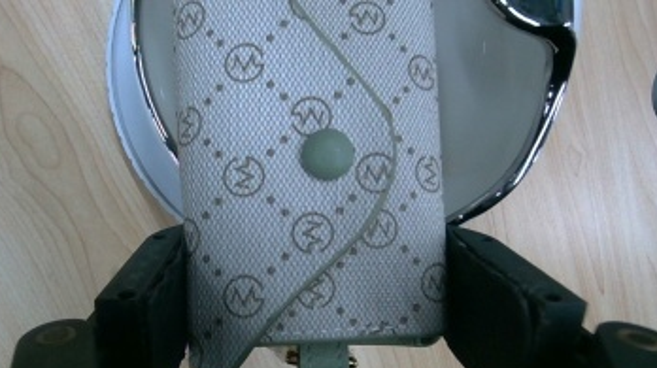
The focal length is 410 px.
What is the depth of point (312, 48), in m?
0.083
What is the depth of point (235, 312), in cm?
8.3
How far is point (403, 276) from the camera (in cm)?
8.5
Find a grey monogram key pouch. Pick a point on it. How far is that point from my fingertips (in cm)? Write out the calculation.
Where the fingertips would meet: pixel (312, 257), depth ≈ 11.2 cm
Grey monogram key pouch: pixel (304, 161), depth ≈ 8.2 cm
Forward = object depth − fingertip depth = 8.2 − 11.2 = -3.0 cm
Right of the fingertips ≈ -0.4 cm
Down from the fingertips ≈ -2.2 cm
Total distance = √(forward² + right² + down²) = √((-3.0)² + (-0.4)² + (-2.2)²) = 3.7 cm
